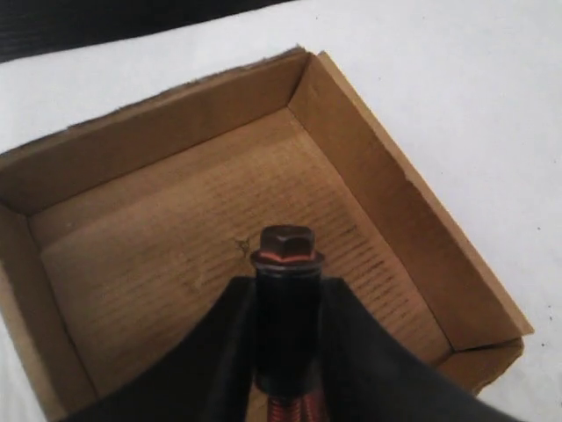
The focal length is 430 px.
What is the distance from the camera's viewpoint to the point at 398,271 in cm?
20.8

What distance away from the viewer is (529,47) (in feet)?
0.972

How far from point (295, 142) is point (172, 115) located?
0.223ft

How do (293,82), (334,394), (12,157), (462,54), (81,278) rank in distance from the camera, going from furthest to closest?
(462,54) > (293,82) > (81,278) > (12,157) > (334,394)

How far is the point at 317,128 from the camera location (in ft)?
0.725

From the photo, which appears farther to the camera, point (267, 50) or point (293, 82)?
point (267, 50)

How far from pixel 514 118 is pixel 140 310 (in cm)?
23.8

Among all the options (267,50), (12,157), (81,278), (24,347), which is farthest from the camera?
(267,50)

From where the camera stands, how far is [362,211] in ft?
0.711

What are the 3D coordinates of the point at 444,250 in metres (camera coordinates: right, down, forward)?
(0.068, 0.024, 0.183)

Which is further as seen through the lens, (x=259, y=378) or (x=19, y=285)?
(x=19, y=285)

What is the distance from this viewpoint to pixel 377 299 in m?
0.201

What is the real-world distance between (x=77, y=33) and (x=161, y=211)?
0.357 feet

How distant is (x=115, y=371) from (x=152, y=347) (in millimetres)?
15

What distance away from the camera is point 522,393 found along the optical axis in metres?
0.200

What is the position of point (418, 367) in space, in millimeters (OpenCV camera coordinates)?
(23, 30, 75)

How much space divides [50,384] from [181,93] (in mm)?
113

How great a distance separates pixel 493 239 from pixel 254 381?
0.169 m

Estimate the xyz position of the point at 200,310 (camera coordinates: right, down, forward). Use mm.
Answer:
(-34, 50, 182)

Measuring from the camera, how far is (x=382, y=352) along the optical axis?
0.261ft

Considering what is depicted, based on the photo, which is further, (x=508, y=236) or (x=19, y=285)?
(x=508, y=236)

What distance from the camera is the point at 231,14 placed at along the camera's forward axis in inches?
10.00

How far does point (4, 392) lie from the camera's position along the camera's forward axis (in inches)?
6.26
